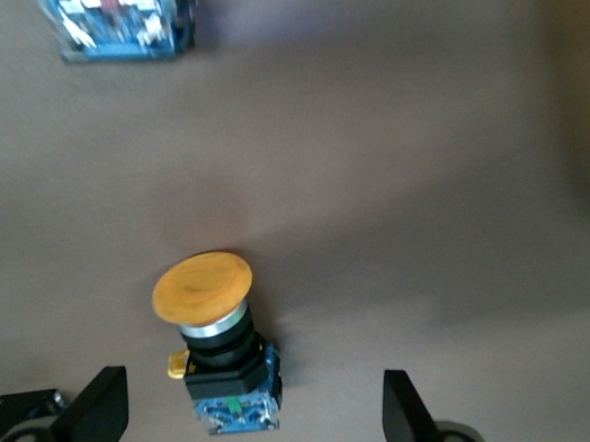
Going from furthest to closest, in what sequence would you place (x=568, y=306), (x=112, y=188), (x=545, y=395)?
(x=545, y=395)
(x=568, y=306)
(x=112, y=188)

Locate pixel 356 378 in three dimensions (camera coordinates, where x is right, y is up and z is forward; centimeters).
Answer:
(3.0, -7.7, 21.2)

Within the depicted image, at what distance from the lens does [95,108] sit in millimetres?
156

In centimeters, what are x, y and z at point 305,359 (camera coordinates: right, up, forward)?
(0.5, -6.6, 20.8)

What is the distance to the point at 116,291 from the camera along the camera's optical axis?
0.193 metres

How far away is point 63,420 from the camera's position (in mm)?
114

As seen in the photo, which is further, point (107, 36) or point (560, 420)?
point (560, 420)

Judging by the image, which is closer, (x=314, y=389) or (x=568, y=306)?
(x=568, y=306)

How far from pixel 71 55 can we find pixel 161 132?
0.042 metres

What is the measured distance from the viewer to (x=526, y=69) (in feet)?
0.480

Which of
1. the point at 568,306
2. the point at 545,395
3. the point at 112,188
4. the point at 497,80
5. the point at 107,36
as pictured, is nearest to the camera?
the point at 107,36

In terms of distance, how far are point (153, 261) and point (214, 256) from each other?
2.9cm

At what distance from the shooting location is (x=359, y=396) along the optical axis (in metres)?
0.218

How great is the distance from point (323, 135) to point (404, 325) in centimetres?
9.6

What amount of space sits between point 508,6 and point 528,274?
10.6 centimetres

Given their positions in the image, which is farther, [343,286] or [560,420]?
[560,420]

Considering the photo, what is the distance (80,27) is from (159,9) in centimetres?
2.3

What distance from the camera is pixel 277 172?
0.545 feet

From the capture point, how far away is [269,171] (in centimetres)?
16.6

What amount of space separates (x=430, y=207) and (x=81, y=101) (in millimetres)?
136

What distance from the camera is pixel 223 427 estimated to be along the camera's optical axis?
0.191 m

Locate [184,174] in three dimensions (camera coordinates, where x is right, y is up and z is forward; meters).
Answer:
(-0.043, 0.018, 0.167)

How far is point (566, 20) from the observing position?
13.9 centimetres
